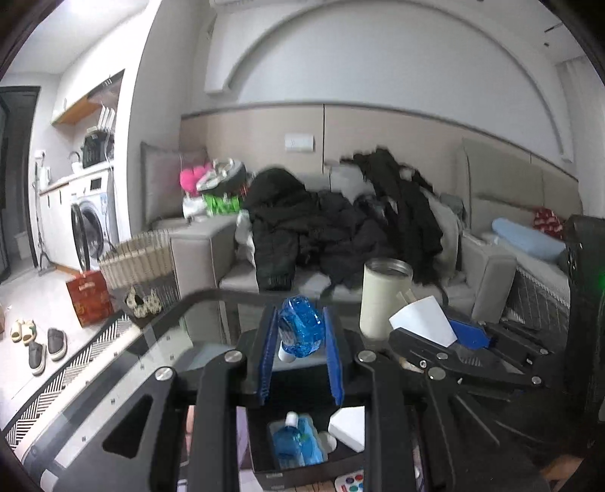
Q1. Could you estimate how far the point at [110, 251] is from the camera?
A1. 90.2 cm

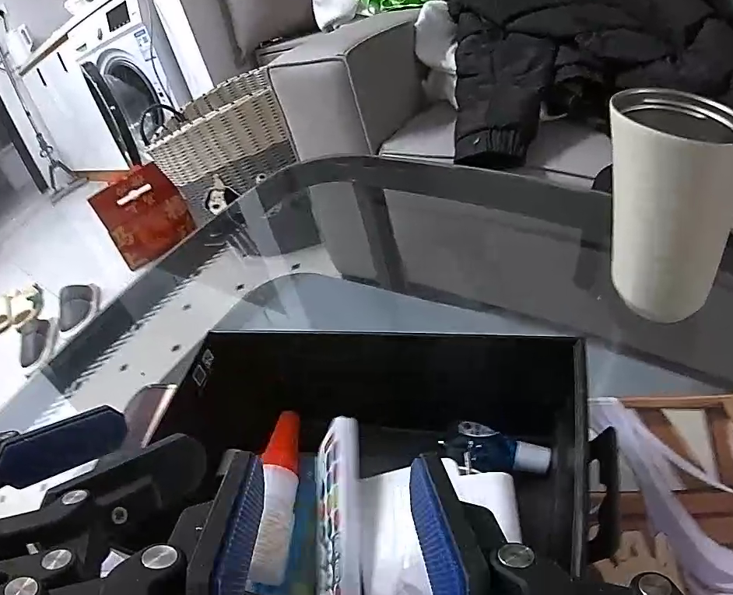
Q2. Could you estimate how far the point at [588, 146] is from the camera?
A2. 61.8 cm

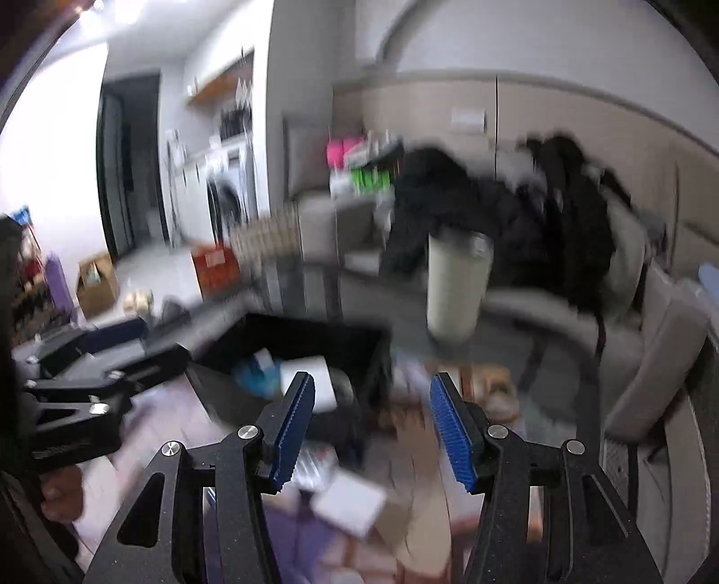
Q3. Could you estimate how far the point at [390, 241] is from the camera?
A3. 86.8 cm

